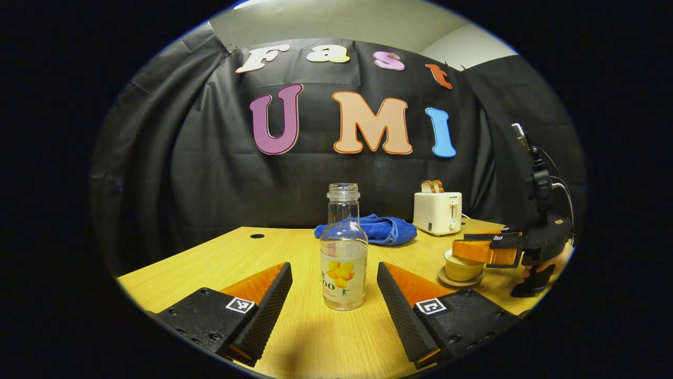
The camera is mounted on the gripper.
Which one is less deep in the scene, the surface at x=342, y=177 or the surface at x=376, y=239? Format: JSON
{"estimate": "surface at x=376, y=239"}
Estimate how far from the lens the surface at x=346, y=137 is. Measure in cm. Format: JSON
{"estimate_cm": 58.4}
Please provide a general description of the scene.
A wooden table stands before a black curtain on which large colorful letters are mounted. On the table are a clear bottle with a label, a blue cloth, a white toaster and a small cup on a saucer. Black and orange gripper jaws extend into the foreground, and another similar device is visible at the right.
What is the depth value of the tabletop seen at x=221, y=258 in cm? Format: JSON
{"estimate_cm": 31.5}
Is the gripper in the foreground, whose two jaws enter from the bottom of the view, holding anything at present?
No, its two jaws are open and nothing is held between them.
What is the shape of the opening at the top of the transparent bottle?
The opening of the bottle is round.
